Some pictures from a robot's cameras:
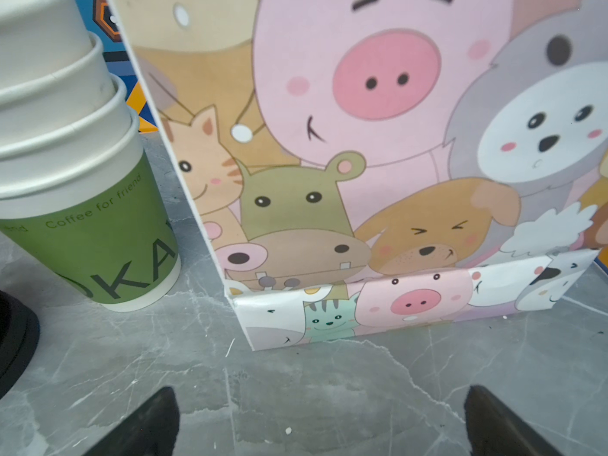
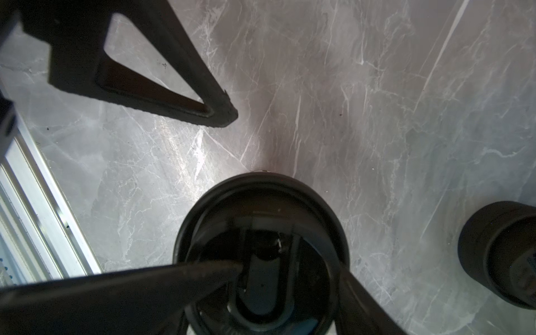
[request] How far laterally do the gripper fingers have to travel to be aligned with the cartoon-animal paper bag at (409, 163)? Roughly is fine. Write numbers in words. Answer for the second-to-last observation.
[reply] three centimetres right
